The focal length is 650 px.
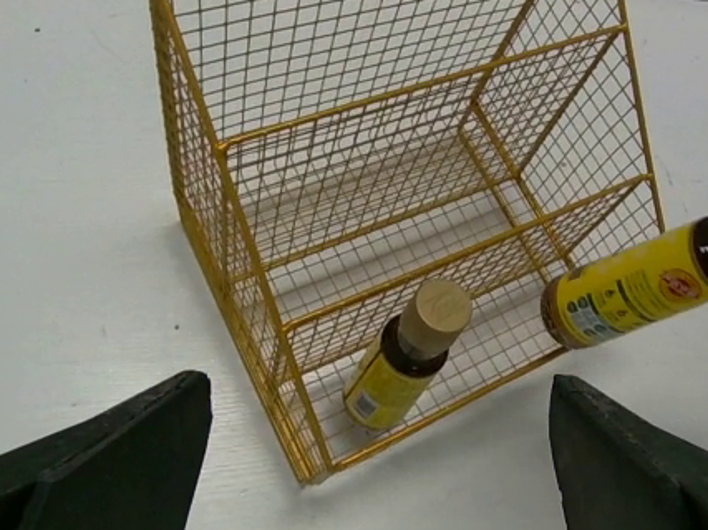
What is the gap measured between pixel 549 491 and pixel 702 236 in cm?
26.0

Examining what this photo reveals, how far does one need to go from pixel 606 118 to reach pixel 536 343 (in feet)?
0.832

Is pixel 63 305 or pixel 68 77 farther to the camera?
pixel 68 77

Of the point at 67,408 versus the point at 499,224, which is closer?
the point at 67,408

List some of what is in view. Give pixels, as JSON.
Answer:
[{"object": "rack", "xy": [378, 158]}]

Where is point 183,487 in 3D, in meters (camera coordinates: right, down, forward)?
(-0.035, 0.045, 0.132)

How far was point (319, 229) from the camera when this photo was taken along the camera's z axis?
51.2 centimetres

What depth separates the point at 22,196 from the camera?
48.3 centimetres

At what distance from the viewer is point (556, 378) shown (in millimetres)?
149

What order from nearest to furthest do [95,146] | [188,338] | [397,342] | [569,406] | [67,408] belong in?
[569,406], [397,342], [67,408], [188,338], [95,146]

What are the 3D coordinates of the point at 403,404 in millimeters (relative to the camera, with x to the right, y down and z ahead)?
(29, 81, 369)

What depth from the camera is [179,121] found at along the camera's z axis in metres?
0.381

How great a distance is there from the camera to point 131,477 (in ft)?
0.356

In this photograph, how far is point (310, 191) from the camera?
0.524 metres

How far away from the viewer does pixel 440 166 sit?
556 millimetres

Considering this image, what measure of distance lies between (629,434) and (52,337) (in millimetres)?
425

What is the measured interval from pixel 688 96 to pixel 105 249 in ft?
1.887

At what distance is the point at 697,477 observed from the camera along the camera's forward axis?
0.080 metres
